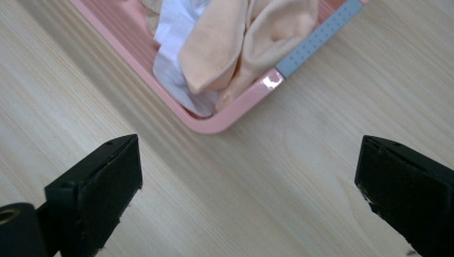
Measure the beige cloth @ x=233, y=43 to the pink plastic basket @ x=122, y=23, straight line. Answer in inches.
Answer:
5.0 inches.
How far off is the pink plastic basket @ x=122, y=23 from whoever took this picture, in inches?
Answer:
9.3 inches.
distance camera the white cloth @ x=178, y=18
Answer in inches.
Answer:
8.5 inches.
